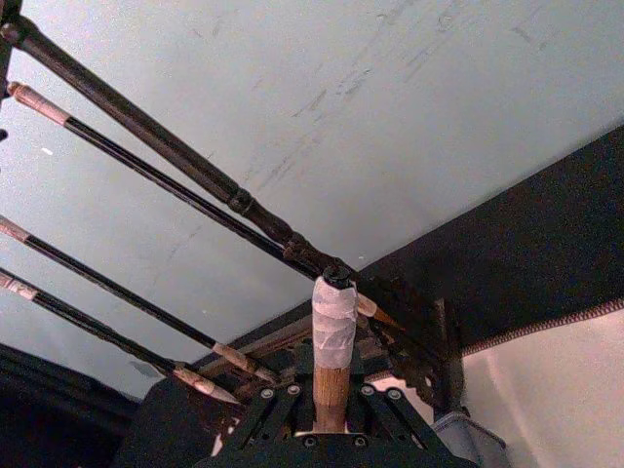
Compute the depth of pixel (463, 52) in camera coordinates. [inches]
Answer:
Approximately 11.3 in.
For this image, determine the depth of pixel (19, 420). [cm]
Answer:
I'd say 85.5 cm.
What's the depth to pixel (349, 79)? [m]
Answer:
Close to 0.315 m.
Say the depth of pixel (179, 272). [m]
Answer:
About 0.554 m from the camera.
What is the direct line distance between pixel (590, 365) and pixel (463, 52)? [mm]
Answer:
My estimate is 227 mm.
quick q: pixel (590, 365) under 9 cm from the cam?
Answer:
No.
